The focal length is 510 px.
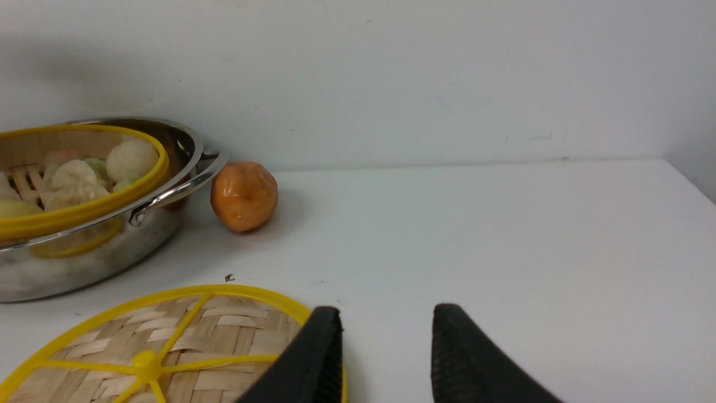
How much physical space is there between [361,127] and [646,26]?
0.286 meters

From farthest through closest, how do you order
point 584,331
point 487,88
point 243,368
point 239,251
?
point 487,88 → point 239,251 → point 584,331 → point 243,368

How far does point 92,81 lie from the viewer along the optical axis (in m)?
0.551

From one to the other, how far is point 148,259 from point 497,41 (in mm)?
378

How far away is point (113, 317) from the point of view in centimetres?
35.7

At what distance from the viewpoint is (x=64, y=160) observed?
1.761ft

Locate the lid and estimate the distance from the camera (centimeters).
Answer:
(168,347), 30.1 centimeters

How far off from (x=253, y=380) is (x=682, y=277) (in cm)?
31.2

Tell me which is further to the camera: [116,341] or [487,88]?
[487,88]

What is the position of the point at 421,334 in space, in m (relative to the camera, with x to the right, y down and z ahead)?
(0.042, 0.086, 0.340)

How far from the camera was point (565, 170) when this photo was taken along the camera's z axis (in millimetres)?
527

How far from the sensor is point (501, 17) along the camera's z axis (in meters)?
0.475

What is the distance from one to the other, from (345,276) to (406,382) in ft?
0.372

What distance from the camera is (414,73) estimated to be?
51.3 cm

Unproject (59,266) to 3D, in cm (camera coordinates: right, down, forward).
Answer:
(-22.0, 4.4, 37.5)

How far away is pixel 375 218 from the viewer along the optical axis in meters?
0.474

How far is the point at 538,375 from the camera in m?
0.305

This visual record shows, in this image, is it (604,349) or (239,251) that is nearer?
(604,349)
